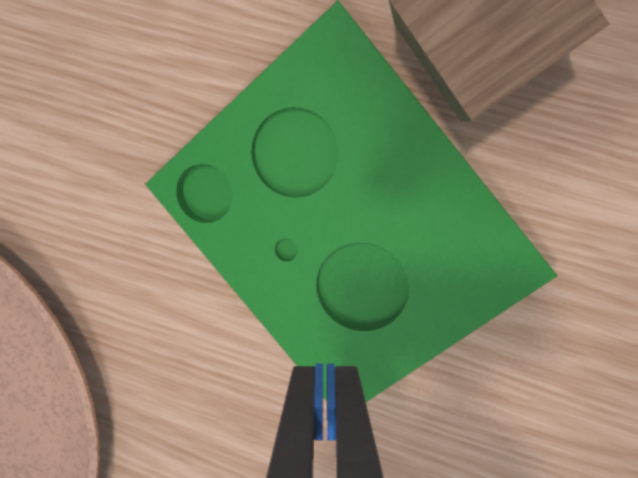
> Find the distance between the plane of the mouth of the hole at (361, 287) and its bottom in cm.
Approx. 0.6 centimeters.
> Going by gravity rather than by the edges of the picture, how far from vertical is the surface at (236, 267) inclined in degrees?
Approx. 90°.
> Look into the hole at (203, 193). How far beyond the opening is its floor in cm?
Approx. 0.7 centimeters.
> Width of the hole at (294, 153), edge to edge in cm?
Approx. 3.6 centimeters.
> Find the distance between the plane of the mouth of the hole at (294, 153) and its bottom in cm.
Approx. 0.5 centimeters.
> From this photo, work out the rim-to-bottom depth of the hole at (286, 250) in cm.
Approx. 0.4 centimeters.
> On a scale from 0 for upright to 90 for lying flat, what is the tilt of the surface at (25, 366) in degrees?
Approx. 90°.
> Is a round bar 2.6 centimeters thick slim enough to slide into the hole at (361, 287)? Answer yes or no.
Yes.
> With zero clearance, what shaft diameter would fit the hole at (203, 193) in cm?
Approx. 2.5 centimeters.
